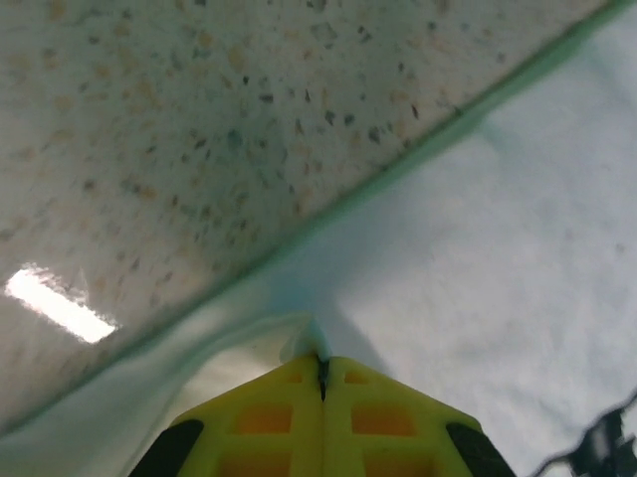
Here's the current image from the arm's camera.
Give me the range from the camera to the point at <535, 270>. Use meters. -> 0.133 meters
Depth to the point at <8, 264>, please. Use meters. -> 0.078 meters
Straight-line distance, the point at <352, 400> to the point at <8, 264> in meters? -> 0.074 meters
